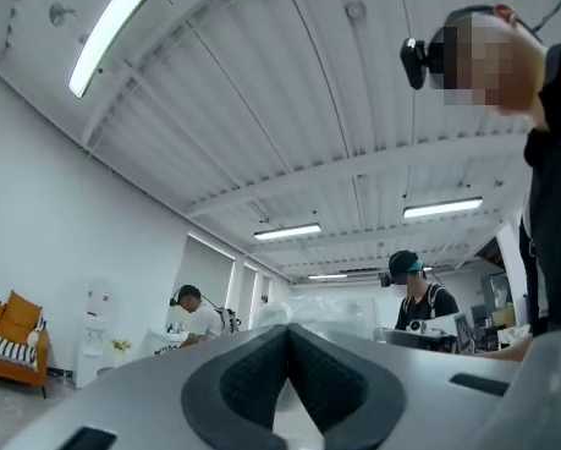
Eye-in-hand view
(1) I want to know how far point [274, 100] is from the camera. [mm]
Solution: 1587
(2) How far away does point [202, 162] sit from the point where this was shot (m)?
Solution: 2.348
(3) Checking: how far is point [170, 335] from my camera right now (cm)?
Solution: 221.7
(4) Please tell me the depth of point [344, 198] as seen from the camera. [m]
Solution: 2.812
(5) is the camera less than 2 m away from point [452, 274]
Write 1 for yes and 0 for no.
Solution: 0
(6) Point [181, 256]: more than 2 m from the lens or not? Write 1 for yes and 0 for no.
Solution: 1
